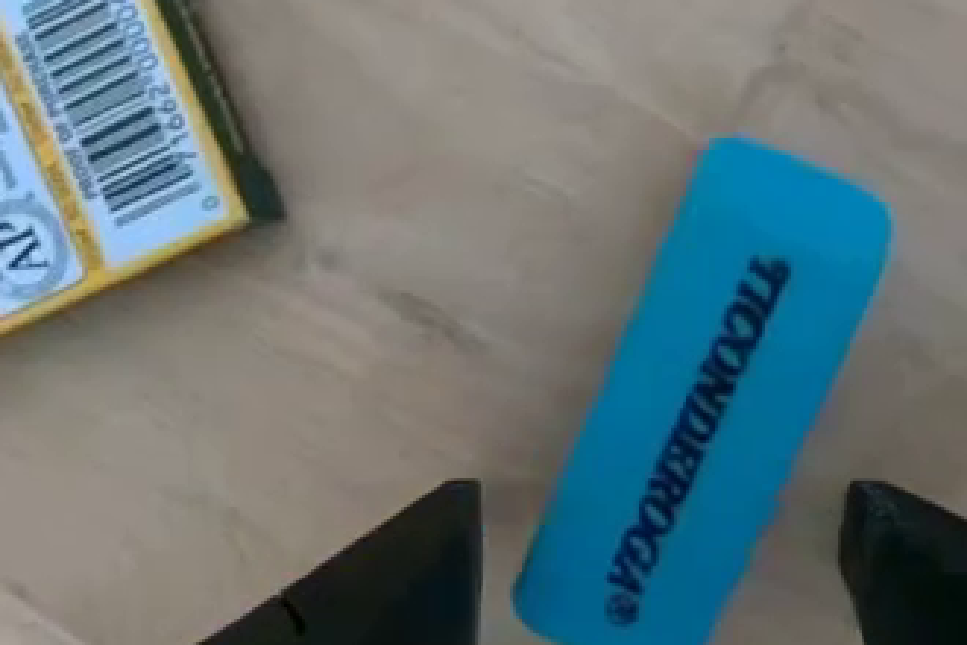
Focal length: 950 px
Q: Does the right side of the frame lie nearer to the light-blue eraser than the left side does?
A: yes
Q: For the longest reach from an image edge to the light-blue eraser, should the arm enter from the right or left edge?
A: left
